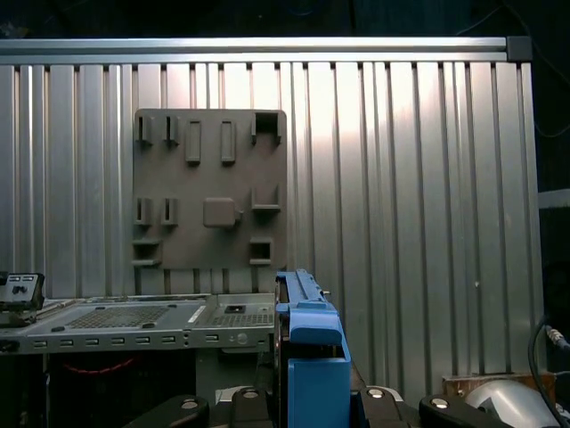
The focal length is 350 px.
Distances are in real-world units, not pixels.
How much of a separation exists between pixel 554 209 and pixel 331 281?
0.894 meters

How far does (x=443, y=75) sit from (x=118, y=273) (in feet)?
1.772

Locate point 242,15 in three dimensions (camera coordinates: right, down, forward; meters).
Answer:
(-0.161, -0.765, 1.320)

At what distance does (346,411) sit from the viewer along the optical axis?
0.110m

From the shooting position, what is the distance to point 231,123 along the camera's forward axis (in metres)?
0.472

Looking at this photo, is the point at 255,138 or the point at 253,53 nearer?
the point at 255,138

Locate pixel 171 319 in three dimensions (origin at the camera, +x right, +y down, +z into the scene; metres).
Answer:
(-0.112, 0.099, 0.344)

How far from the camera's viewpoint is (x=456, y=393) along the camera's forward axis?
0.484m

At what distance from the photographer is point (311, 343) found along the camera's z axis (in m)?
0.113

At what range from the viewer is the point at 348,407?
11.0 cm

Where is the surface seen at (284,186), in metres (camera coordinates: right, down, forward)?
(-0.001, -0.043, 0.484)

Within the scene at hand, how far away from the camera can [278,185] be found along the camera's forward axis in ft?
1.513

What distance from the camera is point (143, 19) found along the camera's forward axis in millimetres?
1298

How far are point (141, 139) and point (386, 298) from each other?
15.68 inches

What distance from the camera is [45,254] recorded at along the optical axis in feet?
1.543

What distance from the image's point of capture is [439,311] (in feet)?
1.633

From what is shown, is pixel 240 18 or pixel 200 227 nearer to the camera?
pixel 200 227

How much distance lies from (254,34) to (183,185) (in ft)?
3.497

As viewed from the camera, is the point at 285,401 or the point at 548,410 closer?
the point at 285,401

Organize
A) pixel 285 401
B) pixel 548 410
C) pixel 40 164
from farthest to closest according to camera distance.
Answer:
pixel 40 164, pixel 548 410, pixel 285 401

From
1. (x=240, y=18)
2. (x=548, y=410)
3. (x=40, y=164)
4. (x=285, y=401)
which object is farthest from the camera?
(x=240, y=18)

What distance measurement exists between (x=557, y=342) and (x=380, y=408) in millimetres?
613

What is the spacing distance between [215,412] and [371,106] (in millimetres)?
477
